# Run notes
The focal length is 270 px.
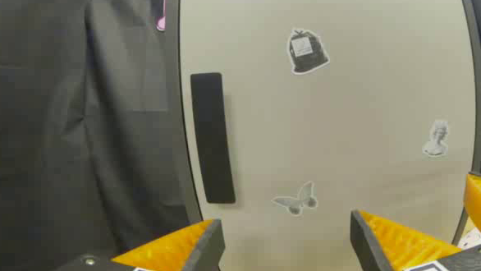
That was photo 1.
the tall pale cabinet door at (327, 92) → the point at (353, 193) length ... 141 mm
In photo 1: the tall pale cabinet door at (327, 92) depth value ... 261 mm
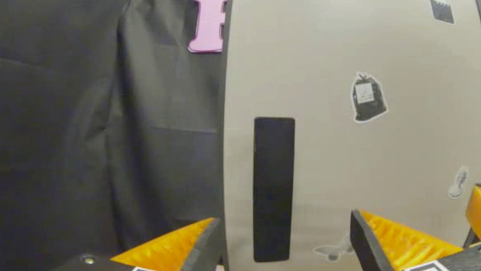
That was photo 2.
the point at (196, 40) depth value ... 1036 mm
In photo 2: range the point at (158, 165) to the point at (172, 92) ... 332 mm
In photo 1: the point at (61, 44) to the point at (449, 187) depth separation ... 590 mm
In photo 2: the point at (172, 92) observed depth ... 1020 mm
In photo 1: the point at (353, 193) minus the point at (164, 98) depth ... -737 mm
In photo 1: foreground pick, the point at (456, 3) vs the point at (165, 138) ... the point at (456, 3)
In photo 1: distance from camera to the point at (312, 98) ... 264 mm
